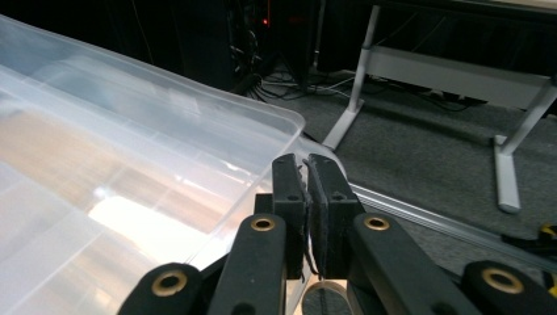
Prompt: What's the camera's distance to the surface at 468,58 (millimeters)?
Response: 1441mm

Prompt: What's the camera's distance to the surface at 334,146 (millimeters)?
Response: 1354mm

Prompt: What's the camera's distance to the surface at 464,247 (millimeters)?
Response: 1009mm

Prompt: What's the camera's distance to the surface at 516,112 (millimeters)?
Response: 1594mm

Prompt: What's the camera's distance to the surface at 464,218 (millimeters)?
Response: 1101mm

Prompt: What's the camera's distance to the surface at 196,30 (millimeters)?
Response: 1344mm

